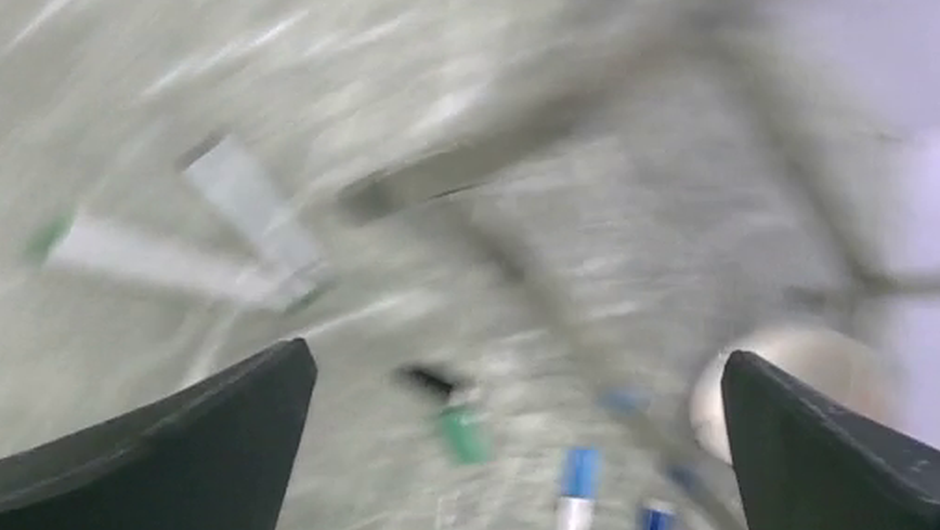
So is the blue cap near (580, 458) left of the fingers, or right of them?
A: left
B: right
Answer: B
How far should the hand move laterally to line up with the blue-capped pen near (654, 514)?
A: 8.0 centimeters left
B: 8.0 centimeters right
Answer: B
From the tips of the fingers, how far forward along the approach axis is the blue cap near (580, 458)?
A: 23.8 centimeters
B: 12.3 centimeters
Answer: B
